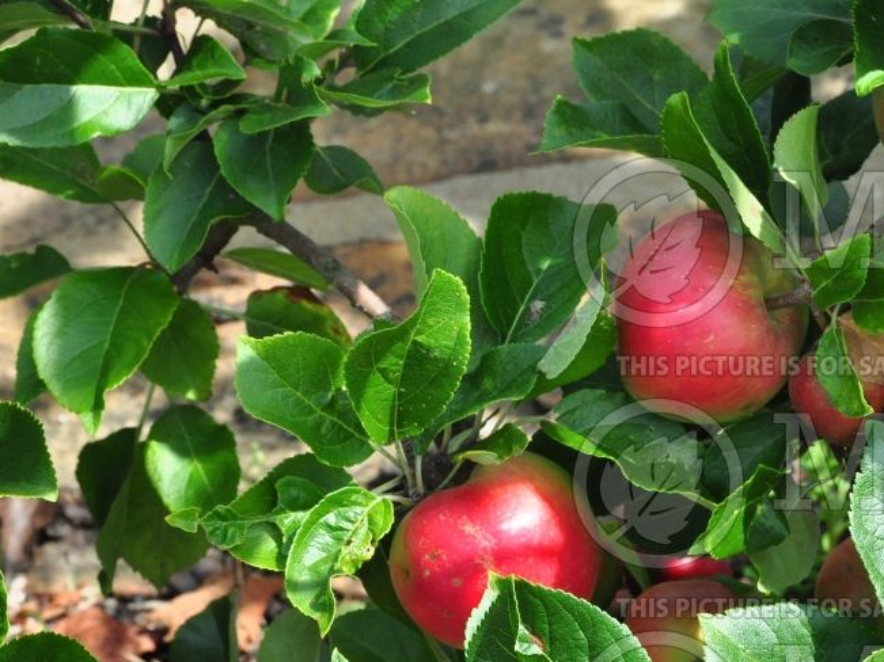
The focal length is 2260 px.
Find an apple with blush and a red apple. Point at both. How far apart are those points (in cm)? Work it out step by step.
Apple with blush: at (704, 322), depth ≈ 74.7 cm
Red apple: at (492, 540), depth ≈ 74.1 cm
Gap in the image plane ≈ 10.0 cm
Depth gap = 74.7 − 74.1 = 0.6 cm
Distance = √(gap in the image plane² + depth gap²) = √(10.0² + 0.6²) = 10.0 cm
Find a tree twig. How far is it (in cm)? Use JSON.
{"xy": [325, 266], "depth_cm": 83.0}
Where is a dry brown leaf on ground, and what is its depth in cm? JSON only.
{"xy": [106, 636], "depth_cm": 104.3}
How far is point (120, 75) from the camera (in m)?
0.788
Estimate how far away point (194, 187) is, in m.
0.810
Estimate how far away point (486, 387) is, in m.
0.748
